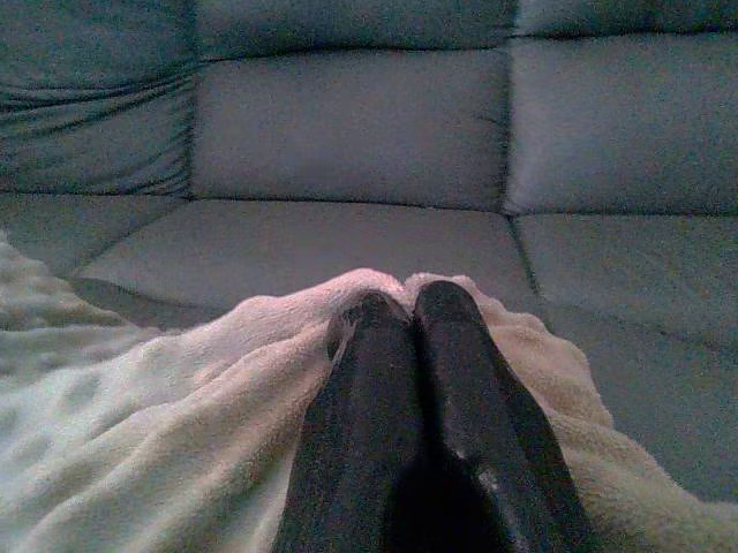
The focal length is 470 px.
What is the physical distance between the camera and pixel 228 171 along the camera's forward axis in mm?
813

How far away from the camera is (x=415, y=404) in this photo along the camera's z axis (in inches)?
2.49

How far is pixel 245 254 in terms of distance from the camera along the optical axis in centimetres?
59.5

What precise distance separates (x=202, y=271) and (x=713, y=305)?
1.818 ft

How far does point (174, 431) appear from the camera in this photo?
0.093 m

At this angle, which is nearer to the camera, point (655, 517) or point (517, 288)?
point (655, 517)

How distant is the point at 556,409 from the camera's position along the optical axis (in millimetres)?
105

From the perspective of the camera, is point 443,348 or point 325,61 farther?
point 325,61

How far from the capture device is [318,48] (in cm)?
80.1

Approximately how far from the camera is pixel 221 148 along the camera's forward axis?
818 mm

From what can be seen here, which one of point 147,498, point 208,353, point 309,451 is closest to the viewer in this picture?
point 309,451

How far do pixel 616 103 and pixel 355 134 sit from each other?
400mm

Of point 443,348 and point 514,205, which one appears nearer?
point 443,348

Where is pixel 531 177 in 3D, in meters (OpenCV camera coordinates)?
(0.254, -0.146, 0.731)

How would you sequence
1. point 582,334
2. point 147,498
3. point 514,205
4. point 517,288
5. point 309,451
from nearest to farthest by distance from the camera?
point 309,451 → point 147,498 → point 582,334 → point 517,288 → point 514,205

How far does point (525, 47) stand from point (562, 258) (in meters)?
0.386

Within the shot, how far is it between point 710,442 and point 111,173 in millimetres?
911

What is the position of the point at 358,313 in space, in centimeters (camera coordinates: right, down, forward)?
(-0.2, 0.8, 8.6)

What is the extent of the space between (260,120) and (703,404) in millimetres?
726

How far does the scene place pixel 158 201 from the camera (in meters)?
0.819

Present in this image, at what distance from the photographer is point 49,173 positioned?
0.828 metres

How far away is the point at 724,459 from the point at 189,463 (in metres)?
0.361

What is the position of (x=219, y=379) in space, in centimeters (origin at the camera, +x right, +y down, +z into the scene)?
(-3.3, 2.4, 10.4)
